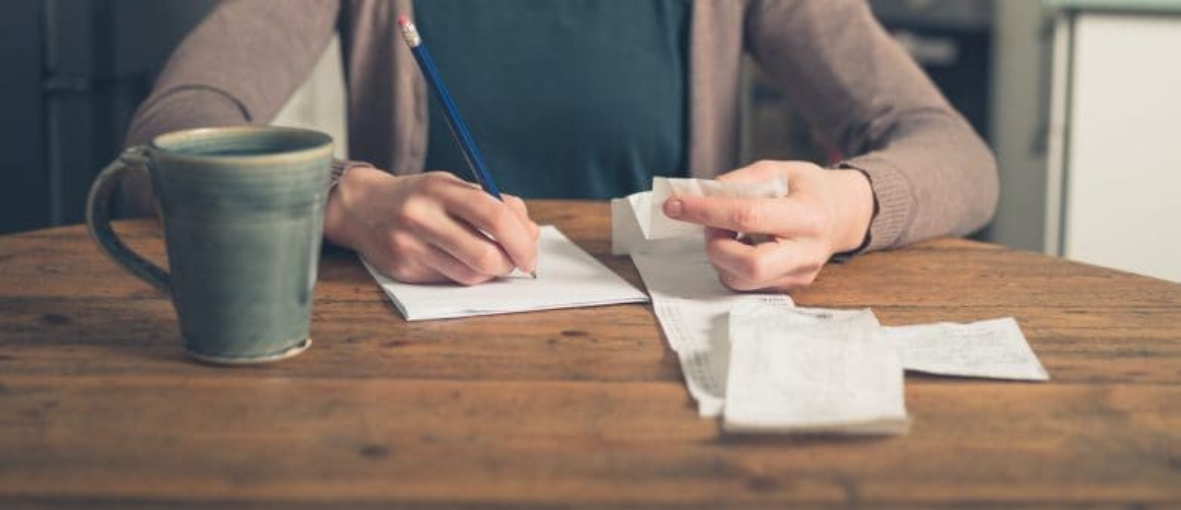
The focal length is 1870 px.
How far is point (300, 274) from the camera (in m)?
0.967
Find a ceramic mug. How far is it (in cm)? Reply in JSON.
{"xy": [229, 235], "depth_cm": 93.3}
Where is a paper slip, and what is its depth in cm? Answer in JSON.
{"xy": [520, 292], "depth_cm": 110.1}
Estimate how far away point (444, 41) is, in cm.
154.3
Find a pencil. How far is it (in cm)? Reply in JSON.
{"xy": [450, 109], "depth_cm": 109.8}
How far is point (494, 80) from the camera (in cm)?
155.0
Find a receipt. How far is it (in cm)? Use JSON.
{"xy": [812, 374], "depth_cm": 93.6}
